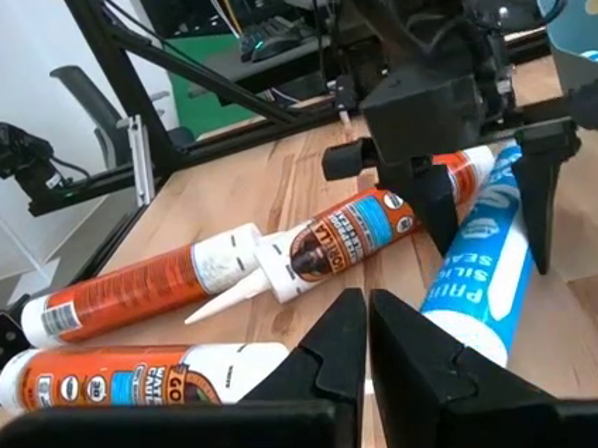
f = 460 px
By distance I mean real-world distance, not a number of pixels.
Say how far the spot at (16, 7) is from the spot at (380, 120).
3.492 meters
Say how far the spot at (528, 293) is from the spot at (597, 312).
0.042 meters
Say how far the spot at (380, 438) is from the spot at (17, 409).
0.268 meters
Need the farther of the spot at (17, 409) and the spot at (380, 120) from the camera.
the spot at (17, 409)
Tell me the distance from the viewpoint to the spot at (528, 293).
0.297 meters
Identify whichever of the spot at (16, 7) and the spot at (380, 438) lies farther from the camera.
the spot at (16, 7)
Taking the spot at (597, 312) as the reference, how far behind it is the spot at (92, 158) in depth?
3.071 meters
